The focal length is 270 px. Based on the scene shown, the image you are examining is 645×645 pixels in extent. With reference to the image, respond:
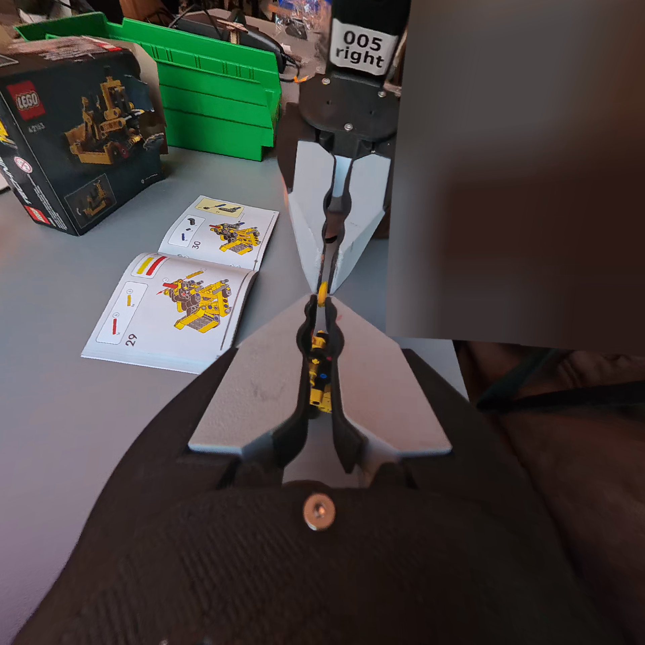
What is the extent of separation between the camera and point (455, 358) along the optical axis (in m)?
0.254

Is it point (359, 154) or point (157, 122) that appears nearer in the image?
point (359, 154)

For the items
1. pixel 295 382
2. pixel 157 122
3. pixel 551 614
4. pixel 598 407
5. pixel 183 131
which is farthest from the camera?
pixel 183 131

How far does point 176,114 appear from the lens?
0.378m

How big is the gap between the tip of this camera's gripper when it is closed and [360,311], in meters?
0.126

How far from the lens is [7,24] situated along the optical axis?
8.119 feet

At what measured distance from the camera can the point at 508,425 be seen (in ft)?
0.745

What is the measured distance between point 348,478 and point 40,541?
16.2cm

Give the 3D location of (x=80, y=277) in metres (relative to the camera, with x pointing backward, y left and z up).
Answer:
(-0.235, 0.211, 0.039)

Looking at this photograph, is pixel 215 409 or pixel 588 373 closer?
pixel 215 409

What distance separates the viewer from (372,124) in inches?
7.22

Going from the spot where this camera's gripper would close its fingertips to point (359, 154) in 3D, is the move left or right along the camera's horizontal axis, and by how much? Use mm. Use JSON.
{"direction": "right", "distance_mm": 26}

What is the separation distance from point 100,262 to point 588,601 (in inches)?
17.05

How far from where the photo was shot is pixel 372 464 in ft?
0.230

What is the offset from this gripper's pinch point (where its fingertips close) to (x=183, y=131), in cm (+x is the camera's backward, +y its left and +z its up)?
(-24.3, 20.3, 26.4)

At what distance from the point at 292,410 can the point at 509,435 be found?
232 millimetres

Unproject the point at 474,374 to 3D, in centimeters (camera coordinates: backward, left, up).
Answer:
(-27.9, -15.7, -5.4)

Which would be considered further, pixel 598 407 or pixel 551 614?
pixel 598 407

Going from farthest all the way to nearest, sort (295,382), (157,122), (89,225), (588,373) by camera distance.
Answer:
(157,122), (89,225), (588,373), (295,382)

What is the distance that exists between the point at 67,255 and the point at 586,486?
43.8 cm

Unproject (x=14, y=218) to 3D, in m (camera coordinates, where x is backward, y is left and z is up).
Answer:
(-0.264, 0.300, 0.101)

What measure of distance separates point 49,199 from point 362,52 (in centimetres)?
27.6

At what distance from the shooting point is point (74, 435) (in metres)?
0.164

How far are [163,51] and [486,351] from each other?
0.688 m

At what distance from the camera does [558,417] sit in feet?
0.652

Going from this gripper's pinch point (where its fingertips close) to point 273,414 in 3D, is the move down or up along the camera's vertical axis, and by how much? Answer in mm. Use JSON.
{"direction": "down", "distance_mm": 39}

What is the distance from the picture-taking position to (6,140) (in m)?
0.199
